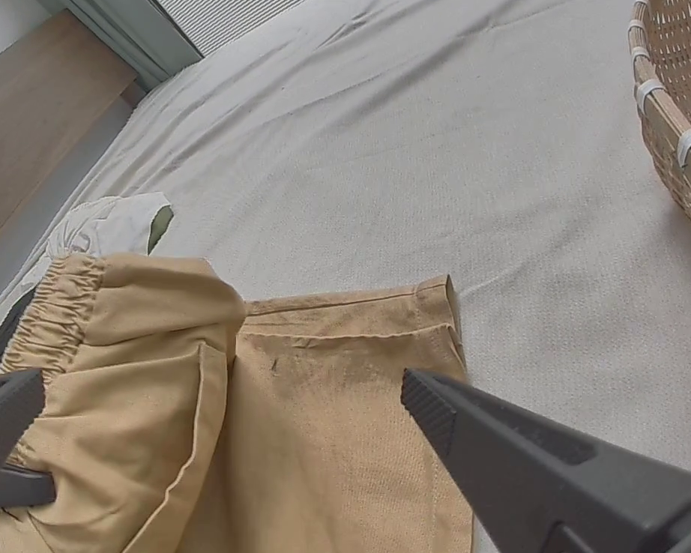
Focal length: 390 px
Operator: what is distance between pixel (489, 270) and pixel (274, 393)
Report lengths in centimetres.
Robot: 16.1 centimetres.
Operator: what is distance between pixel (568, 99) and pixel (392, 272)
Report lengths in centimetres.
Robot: 19.9 centimetres.
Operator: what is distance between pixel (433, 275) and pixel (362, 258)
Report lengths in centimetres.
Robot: 6.2 centimetres.
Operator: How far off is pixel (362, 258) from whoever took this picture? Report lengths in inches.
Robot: 12.3 inches.
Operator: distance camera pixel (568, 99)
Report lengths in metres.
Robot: 0.288 metres.
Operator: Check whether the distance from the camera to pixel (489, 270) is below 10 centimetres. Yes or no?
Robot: No.
